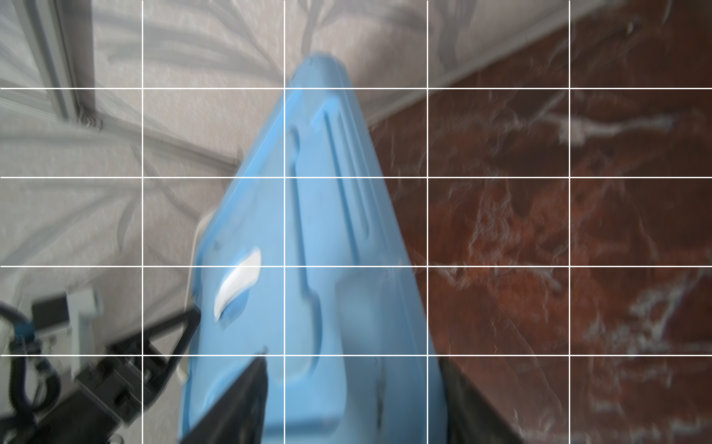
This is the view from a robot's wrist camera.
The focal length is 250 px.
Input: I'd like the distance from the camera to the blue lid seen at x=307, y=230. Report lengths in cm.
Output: It's 15.8 cm away.
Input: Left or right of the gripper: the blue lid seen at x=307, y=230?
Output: That's left.
